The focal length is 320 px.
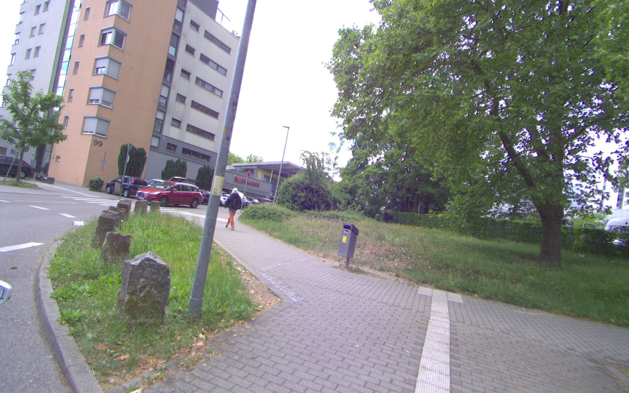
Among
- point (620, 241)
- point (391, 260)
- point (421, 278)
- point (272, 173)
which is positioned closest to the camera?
point (421, 278)

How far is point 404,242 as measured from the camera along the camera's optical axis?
44.2 feet

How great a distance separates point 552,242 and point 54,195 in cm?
2424

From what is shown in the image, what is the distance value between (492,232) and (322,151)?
13423 mm

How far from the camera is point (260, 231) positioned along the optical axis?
47.0ft

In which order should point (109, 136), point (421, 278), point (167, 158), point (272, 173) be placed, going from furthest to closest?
point (272, 173), point (167, 158), point (109, 136), point (421, 278)

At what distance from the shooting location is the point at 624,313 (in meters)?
6.79

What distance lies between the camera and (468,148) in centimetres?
1271

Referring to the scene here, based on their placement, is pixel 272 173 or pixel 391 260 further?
pixel 272 173

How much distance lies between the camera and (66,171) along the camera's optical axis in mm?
31380

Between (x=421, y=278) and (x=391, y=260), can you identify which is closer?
(x=421, y=278)

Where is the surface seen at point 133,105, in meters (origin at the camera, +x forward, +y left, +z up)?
(32.05, 18.11, 9.51)

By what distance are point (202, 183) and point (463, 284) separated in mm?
32526

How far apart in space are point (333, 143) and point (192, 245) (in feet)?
69.3

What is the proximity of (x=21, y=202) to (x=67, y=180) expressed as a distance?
21.5 m

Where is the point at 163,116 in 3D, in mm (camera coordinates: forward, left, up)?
(35045, 16538, 9298)

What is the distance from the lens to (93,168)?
2986cm

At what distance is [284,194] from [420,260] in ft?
45.0

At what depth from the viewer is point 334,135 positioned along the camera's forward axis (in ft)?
30.4

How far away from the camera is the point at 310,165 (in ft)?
71.8

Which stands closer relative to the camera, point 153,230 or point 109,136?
point 153,230

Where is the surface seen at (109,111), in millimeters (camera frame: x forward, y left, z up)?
(30339, 19356, 8503)

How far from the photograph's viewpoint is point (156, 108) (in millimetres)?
34107
